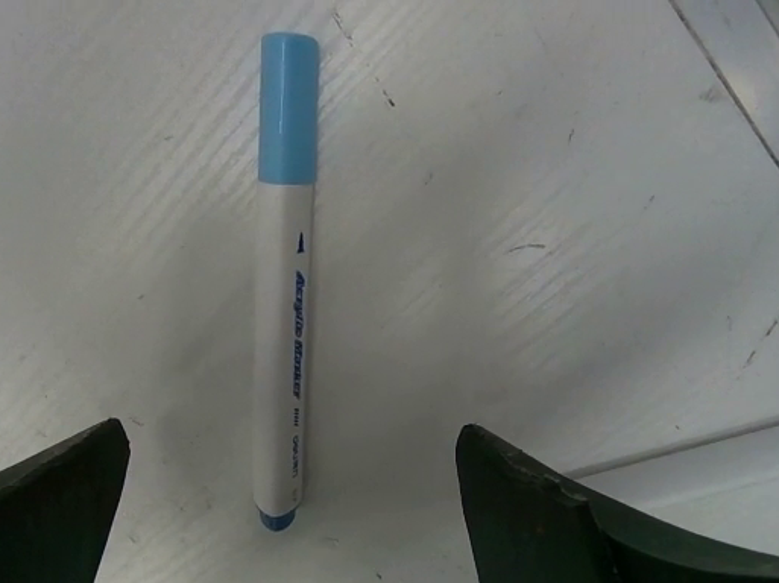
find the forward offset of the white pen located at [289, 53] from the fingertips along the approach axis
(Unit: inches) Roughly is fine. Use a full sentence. The fingertips would come level with the white pen after a forward move of 2 inches.
